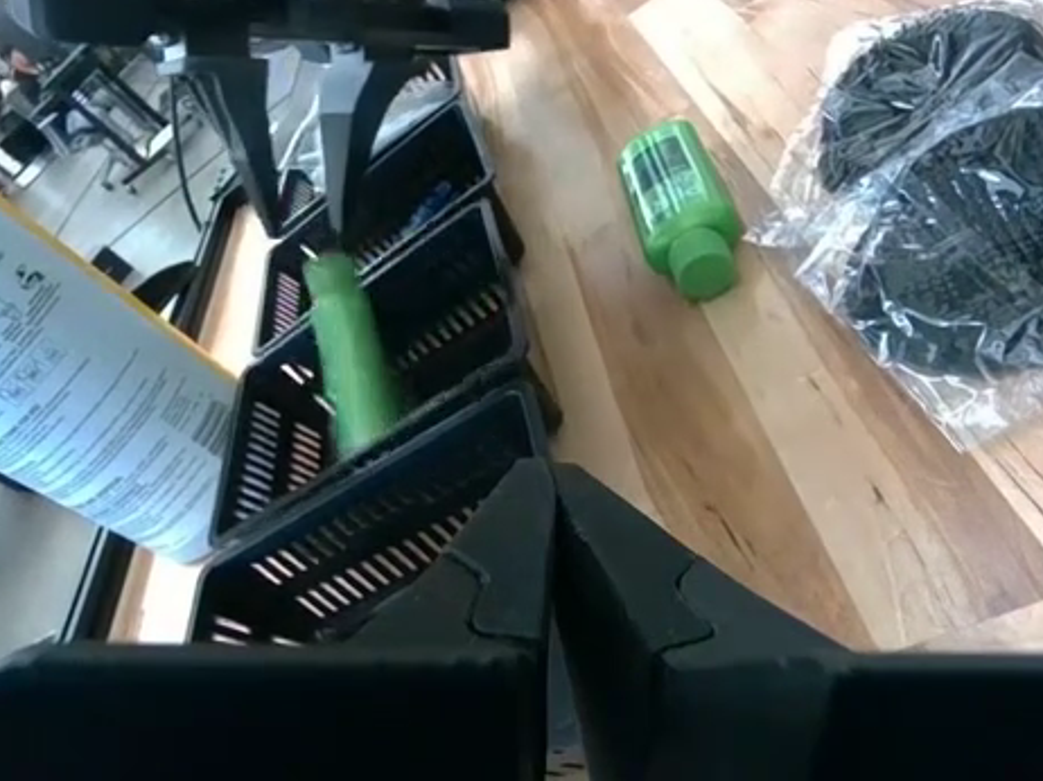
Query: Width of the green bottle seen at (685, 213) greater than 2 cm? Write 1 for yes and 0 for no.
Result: 1
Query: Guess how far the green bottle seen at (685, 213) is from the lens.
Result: approximately 284 mm
